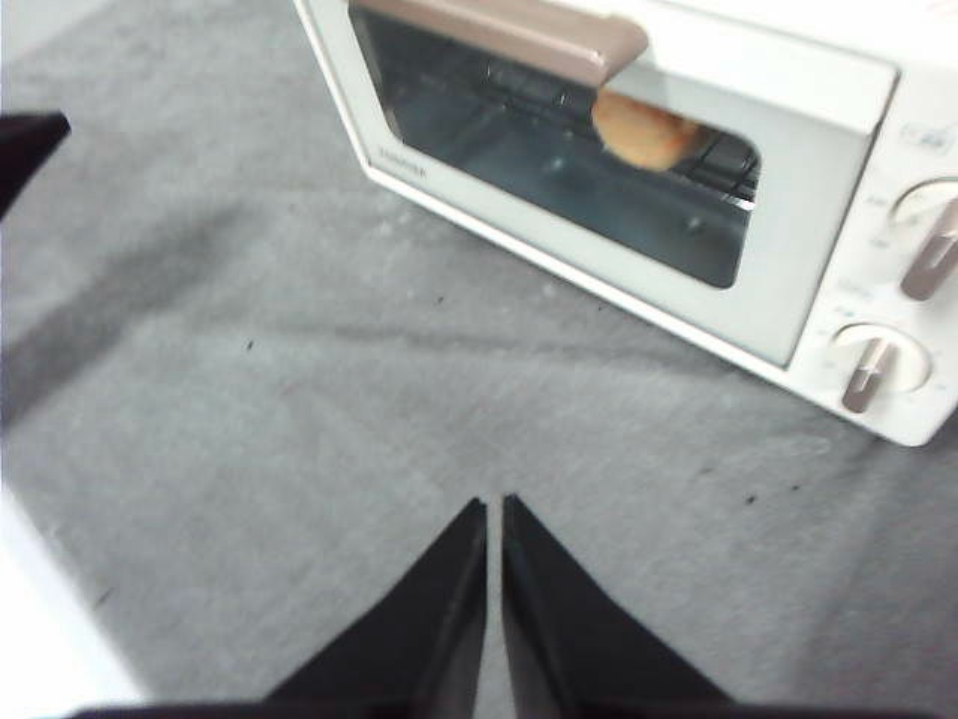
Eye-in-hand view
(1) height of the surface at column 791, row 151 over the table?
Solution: About 16.1cm
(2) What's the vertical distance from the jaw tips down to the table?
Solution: About 21.2cm
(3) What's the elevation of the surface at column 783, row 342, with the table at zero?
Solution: About 5.9cm
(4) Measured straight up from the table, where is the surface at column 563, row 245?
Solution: About 4.0cm
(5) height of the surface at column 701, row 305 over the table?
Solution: About 5.2cm
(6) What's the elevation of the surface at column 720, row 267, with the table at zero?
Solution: About 8.0cm
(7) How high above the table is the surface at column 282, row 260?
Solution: About 0.0cm
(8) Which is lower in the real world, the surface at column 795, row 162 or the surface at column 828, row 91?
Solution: The surface at column 795, row 162
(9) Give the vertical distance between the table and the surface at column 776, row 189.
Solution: About 14.2cm
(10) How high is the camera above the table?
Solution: About 33.0cm
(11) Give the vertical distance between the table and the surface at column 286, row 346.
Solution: About 0.0cm
